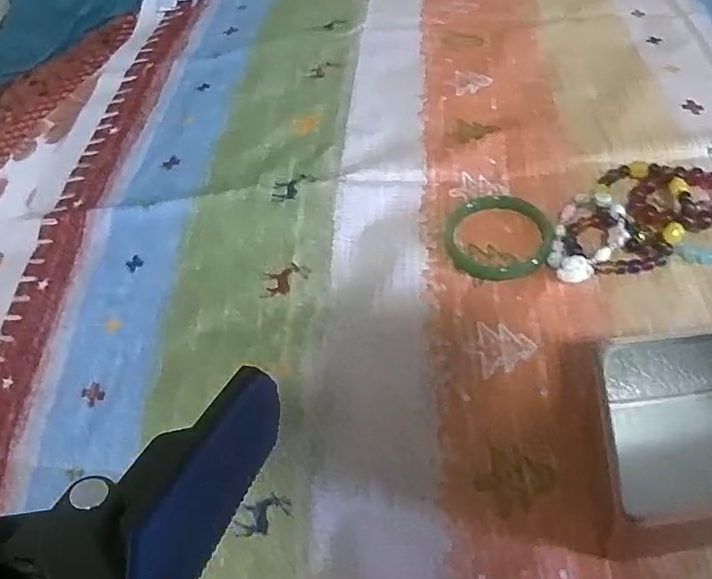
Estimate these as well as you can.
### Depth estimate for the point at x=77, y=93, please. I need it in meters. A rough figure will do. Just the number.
0.64

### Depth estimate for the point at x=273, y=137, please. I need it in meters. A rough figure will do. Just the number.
0.50

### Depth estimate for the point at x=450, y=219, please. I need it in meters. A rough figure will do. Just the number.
0.41

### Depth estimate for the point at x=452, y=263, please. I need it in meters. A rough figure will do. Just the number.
0.38

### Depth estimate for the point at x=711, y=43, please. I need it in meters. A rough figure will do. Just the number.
0.47

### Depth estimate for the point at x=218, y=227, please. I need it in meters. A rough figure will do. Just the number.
0.45

